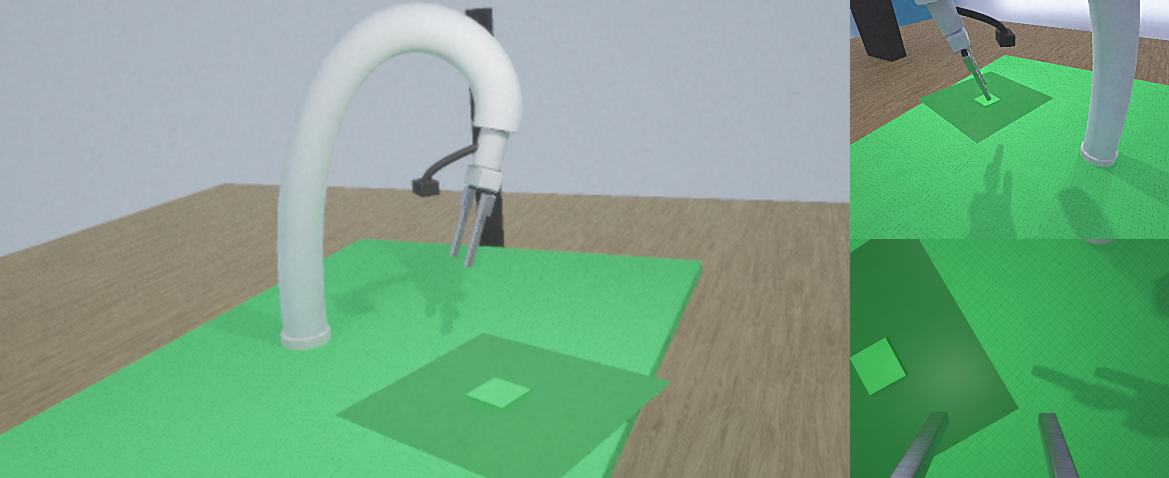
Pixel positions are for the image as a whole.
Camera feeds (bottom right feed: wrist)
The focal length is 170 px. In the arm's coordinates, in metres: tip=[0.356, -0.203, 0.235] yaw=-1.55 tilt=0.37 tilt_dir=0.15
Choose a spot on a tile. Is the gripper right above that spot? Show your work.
Tile: at (878, 366)
Spot straight below the gripper: (1006, 382)
Gap right in the picture ≈ -0.208 m
Gap up in the picture ≈ 0.024 m
Picture right, in the arm's axes = (cos(yaw), sin(yaw)) = (cos(-1.55), sin(-1.55)) = (0.021, -1.000)
Picture up, in the arm's axes = (-sin(yaw), cos(yaw)) = (1.000, 0.021)
Move = gap right × picture right + gap up × picture up = -0.208 × (0.021, -1.000) + 0.024 × (1.000, 0.021) = (0.020, 0.209) m
Goal = tip + move = (0.356, -0.203) + (0.020, 0.209) = (0.376, 0.006) m
Distance to move = √(0.020² + 0.209²) = 0.210 m
Lined up (within 0.02 m)? 0.210 ≥ 0.02, so no
